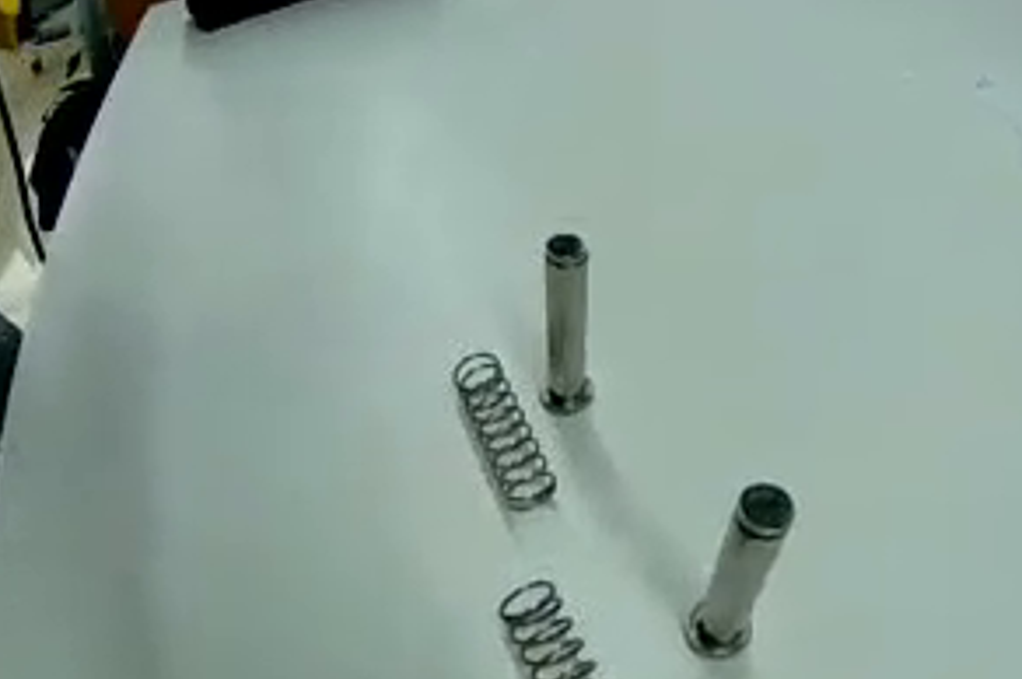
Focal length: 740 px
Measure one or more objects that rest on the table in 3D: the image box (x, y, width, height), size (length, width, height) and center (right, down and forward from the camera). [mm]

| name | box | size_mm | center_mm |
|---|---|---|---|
| metal pin | [686, 483, 108, 175] | [12, 11, 58] | [48, 54, 150] |
| metal pin | [542, 234, 50, 179] | [13, 8, 58] | [16, -1, 211] |

